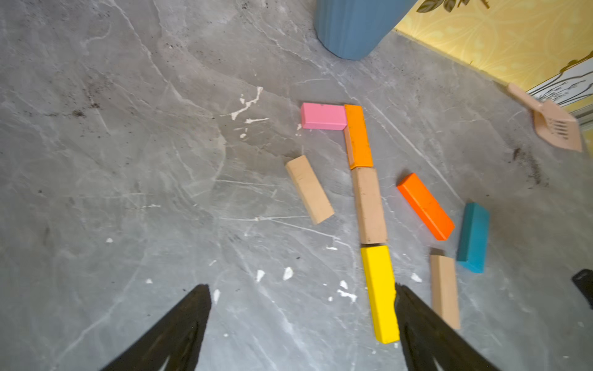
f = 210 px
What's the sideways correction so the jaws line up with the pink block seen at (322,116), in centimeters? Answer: Right: 3.2cm.
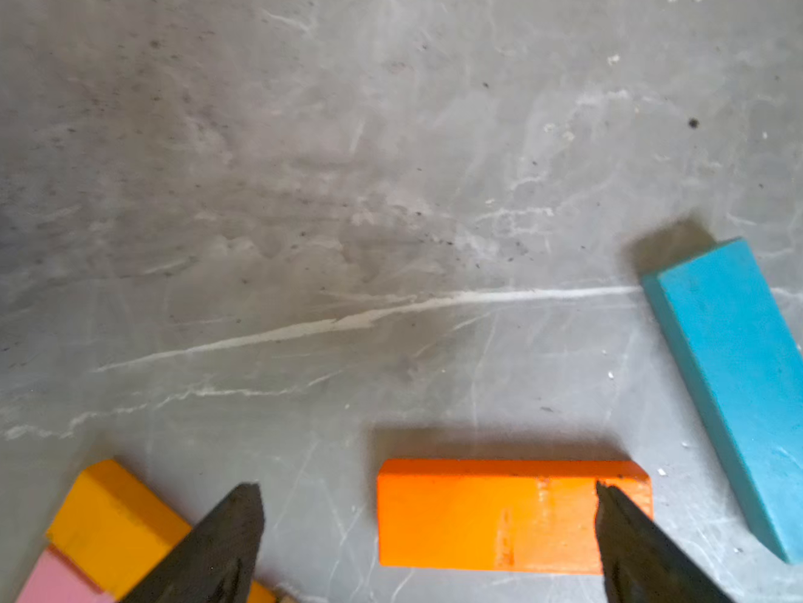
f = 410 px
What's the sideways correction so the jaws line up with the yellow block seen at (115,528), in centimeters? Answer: Left: 11.3cm.
